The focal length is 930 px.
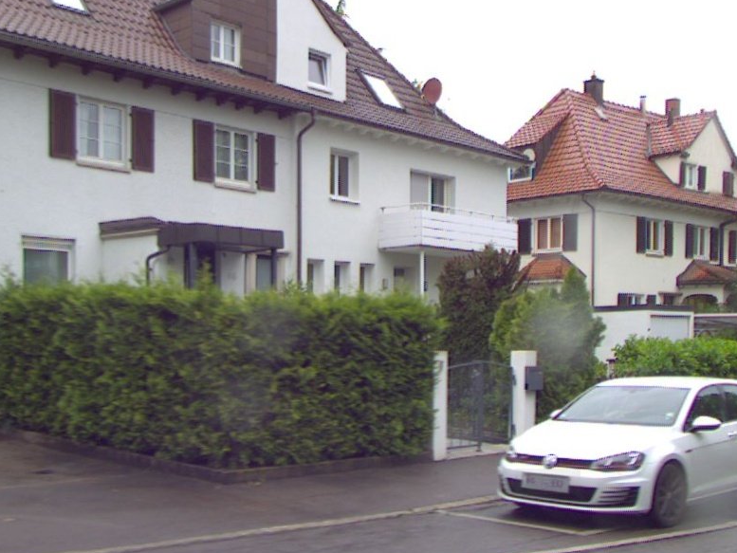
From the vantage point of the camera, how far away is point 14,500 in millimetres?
8699

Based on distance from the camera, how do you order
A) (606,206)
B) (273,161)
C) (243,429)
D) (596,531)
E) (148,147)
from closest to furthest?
(596,531) → (243,429) → (148,147) → (273,161) → (606,206)

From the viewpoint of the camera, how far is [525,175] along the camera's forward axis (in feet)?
122

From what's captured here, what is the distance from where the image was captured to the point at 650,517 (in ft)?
30.8

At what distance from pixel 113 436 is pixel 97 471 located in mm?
1427

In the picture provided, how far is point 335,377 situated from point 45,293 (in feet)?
14.6

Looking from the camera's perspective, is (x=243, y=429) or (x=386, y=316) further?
(x=386, y=316)

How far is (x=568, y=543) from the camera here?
832 centimetres

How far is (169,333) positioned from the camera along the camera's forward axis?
457 inches

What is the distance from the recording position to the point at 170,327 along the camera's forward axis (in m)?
11.7

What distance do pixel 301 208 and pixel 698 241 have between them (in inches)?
900

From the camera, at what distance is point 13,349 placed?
1366 cm

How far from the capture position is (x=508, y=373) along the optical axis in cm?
1511

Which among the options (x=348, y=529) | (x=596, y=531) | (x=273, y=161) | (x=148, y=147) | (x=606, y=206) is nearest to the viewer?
(x=596, y=531)

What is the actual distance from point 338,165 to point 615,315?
9.10 meters

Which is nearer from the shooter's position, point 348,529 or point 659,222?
point 348,529

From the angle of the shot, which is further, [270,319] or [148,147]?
[148,147]

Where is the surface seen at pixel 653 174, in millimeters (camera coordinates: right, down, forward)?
(11421, -3907, 39755)

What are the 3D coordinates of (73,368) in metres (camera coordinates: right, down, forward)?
(-4.16, 1.24, 12.77)

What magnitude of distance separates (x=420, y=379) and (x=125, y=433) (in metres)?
4.22

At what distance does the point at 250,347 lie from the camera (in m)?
11.3

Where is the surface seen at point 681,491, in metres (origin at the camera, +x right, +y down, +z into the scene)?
(3.20, 2.14, 9.85)

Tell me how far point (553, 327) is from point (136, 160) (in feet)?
31.3
